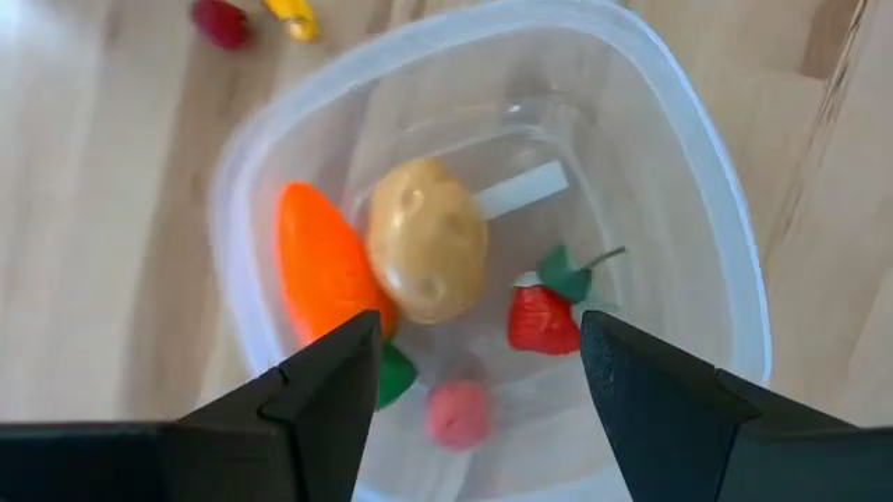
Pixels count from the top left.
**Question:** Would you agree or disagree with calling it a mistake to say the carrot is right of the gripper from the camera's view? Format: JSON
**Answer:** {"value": "agree"}

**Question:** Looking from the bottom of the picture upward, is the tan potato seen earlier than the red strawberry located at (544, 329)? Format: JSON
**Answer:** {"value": "no"}

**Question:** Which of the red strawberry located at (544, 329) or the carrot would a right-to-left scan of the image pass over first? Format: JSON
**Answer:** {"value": "the red strawberry"}

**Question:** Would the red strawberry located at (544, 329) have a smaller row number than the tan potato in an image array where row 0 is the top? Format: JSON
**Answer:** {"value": "no"}

